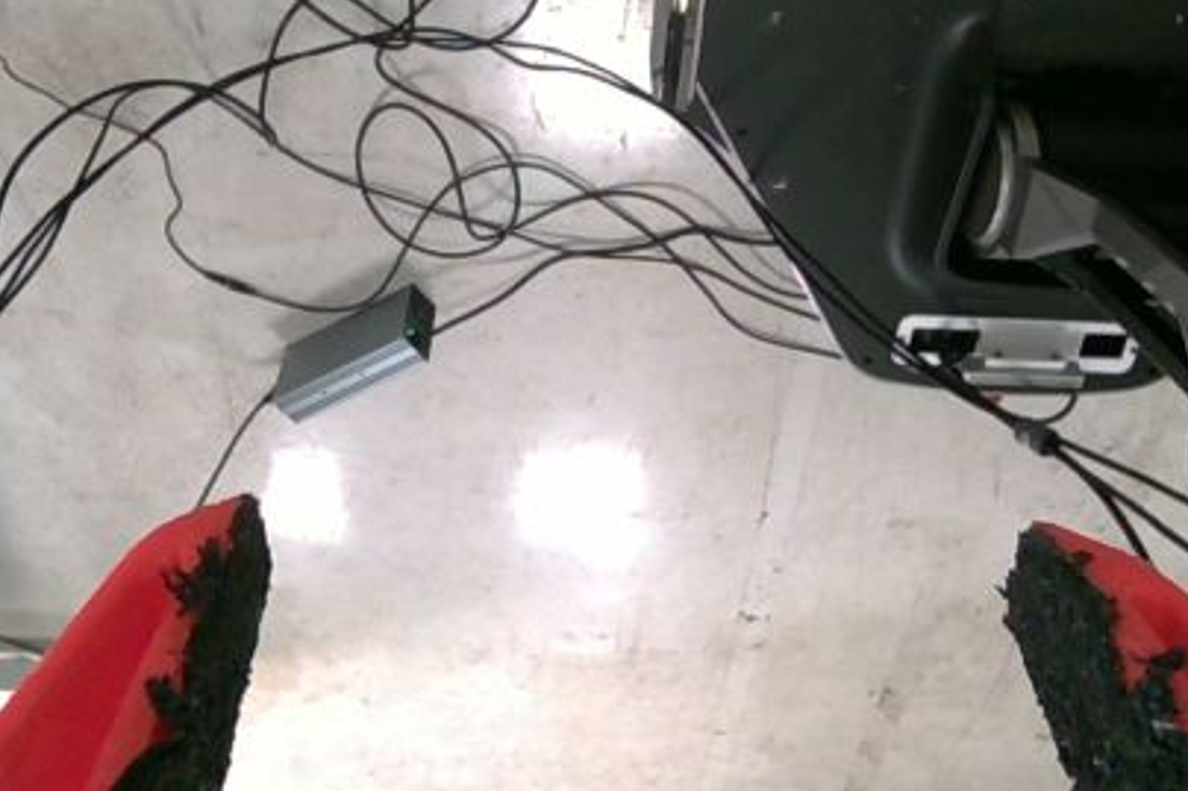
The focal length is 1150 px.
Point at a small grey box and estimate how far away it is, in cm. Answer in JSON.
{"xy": [386, 336], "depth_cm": 134.4}
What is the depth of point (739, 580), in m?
1.766
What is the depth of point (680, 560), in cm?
173.7
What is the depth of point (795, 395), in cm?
150.6
